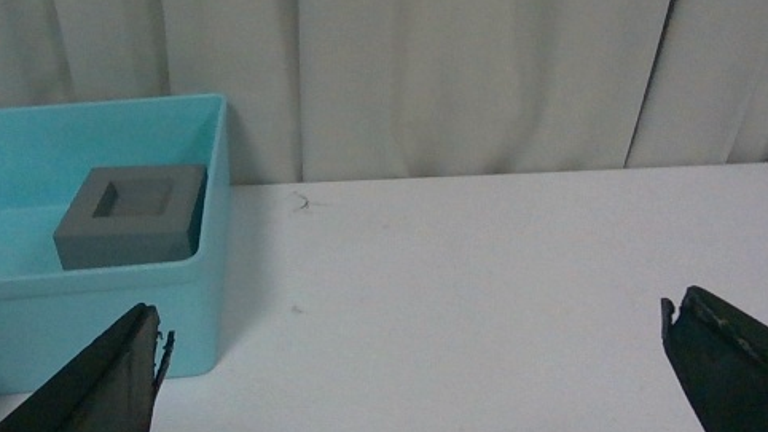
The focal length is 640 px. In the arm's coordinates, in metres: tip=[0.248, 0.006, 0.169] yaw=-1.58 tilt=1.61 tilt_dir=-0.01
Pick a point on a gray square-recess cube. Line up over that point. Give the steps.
Gray square-recess cube: pixel (131, 216)
Where the gripper would land: below the image
Error right in the image: about -0.164 m
Error up in the image: about 0.309 m
Image right, in the arm's axes = (cos(yaw), sin(yaw)) = (cos(-1.58), sin(-1.58)) = (-0.009, -1.000)
Image up, in the arm's axes = (-sin(yaw), cos(yaw)) = (1.000, -0.009)
Move = error right * image right + error up * image up = -0.164 * (-0.009, -1.000) + 0.309 * (1.000, -0.009) = (0.310, 0.161) m
Goal = tip + move = (0.248, 0.006) + (0.310, 0.161) = (0.558, 0.167) m
Distance to move = sqrt(0.310^2 + 0.161^2) = 0.349 m
Already lined up (within 0.02 m)? 0.349 >= 0.02, so no
